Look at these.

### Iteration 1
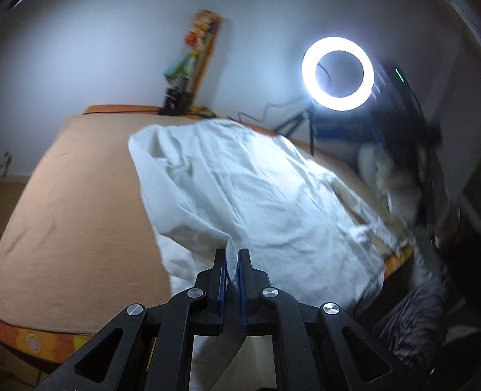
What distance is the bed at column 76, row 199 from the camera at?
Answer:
7.9 inches

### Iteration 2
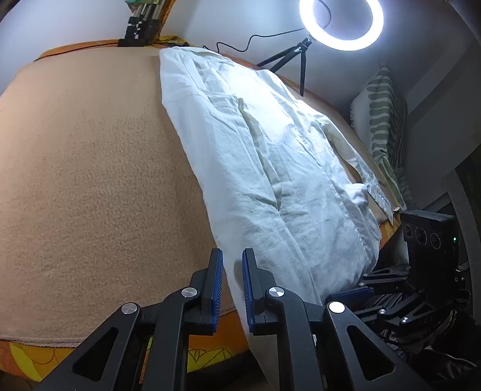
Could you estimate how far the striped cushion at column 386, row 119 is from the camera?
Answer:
27.1 inches

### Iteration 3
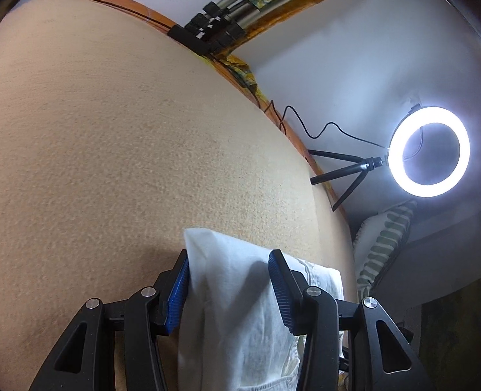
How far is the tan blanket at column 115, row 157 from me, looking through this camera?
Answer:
3.9 inches
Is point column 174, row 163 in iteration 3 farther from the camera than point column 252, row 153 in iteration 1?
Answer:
no
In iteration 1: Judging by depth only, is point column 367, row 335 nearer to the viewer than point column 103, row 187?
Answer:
yes
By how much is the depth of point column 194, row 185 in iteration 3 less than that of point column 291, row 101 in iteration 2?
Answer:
10.5 inches
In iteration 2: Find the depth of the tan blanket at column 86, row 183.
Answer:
5.2 inches
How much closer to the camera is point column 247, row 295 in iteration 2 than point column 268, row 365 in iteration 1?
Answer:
2.8 inches
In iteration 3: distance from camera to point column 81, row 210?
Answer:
3.0 inches
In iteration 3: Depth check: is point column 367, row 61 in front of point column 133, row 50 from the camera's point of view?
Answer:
no
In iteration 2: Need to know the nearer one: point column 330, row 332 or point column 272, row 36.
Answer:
point column 330, row 332
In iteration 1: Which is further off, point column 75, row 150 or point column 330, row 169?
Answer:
point column 330, row 169
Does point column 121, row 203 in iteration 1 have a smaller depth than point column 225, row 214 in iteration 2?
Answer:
no
